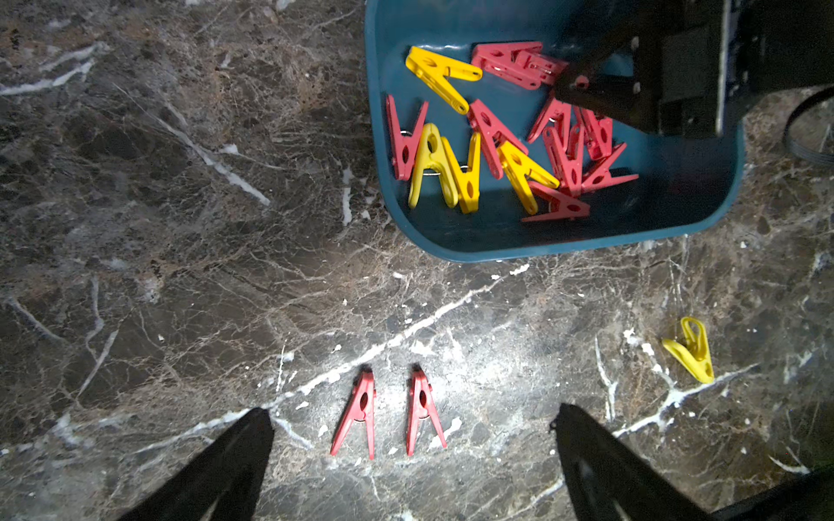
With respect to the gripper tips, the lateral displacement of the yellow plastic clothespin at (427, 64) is 1.3 centimeters to the right.
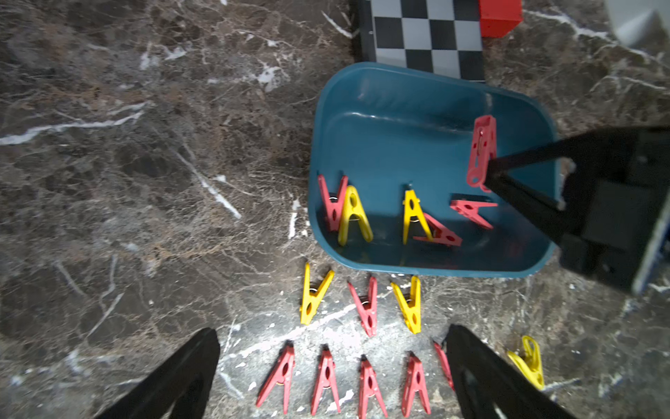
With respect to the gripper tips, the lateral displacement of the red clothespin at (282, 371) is 4.6 centimeters to the left.
